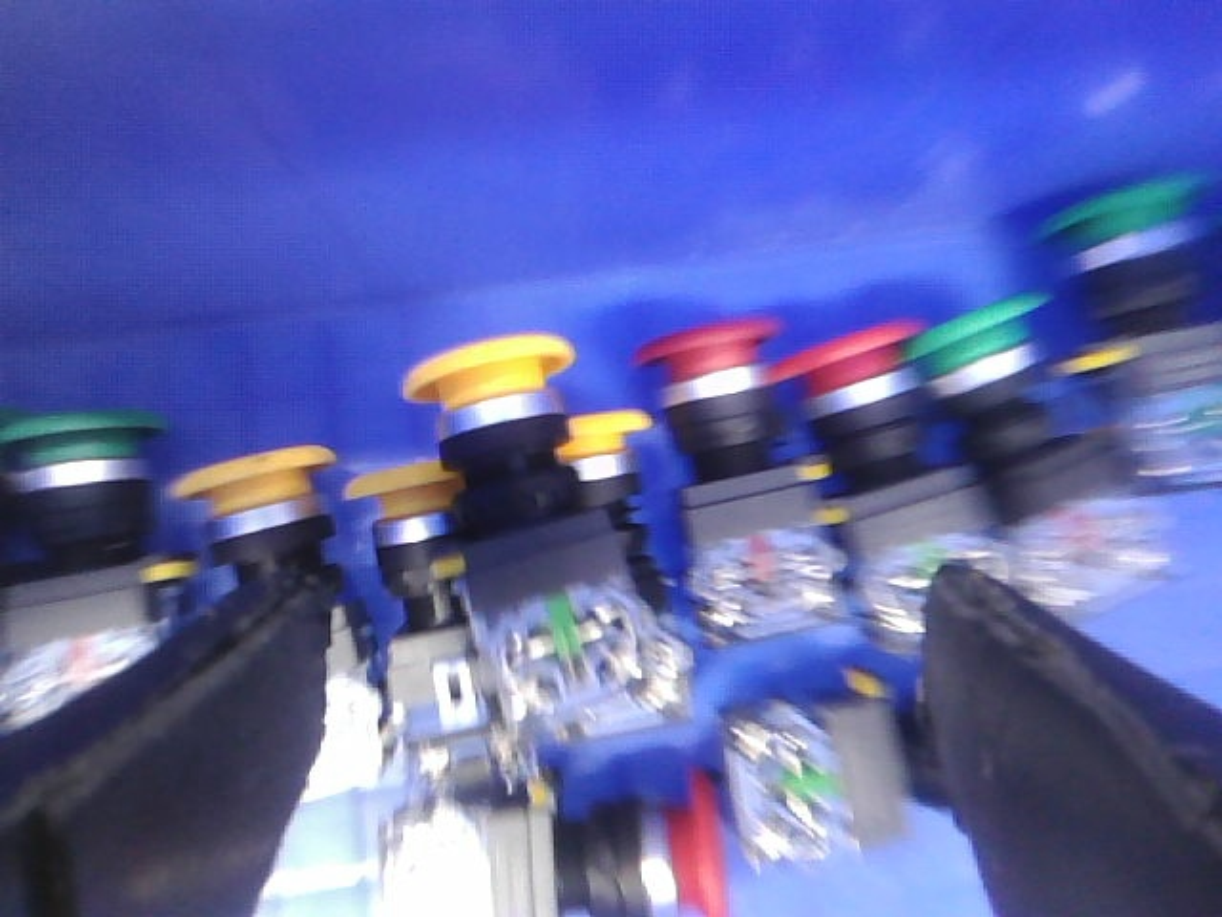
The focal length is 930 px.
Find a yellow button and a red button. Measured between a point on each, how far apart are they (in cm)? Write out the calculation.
Yellow button: at (260, 478), depth ≈ 21.7 cm
Red button: at (722, 344), depth ≈ 22.3 cm
Offset across the image ≈ 11.2 cm
Depth offset = 22.3 - 21.7 = 0.6 cm
Distance = √(offset across the image² + depth offset²) = √(11.2² + 0.6²) = 11.2 cm
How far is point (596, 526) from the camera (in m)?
0.192
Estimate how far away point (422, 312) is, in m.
0.253
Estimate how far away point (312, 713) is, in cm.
10.4
